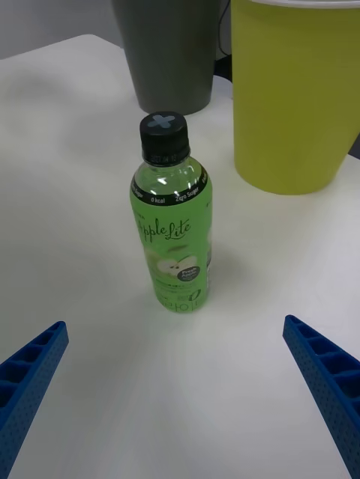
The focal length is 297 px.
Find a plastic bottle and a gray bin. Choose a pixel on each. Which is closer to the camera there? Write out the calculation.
Plastic bottle: pixel (172, 224), depth ≈ 21.0 cm
Gray bin: pixel (172, 52), depth ≈ 48.8 cm
Compare the depths: 21.0 < 48.8
Closer to the camera: plastic bottle
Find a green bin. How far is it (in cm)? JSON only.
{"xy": [296, 97], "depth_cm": 31.3}
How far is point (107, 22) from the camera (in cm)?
178.0
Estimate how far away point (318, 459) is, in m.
0.23
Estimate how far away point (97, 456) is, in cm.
24.0
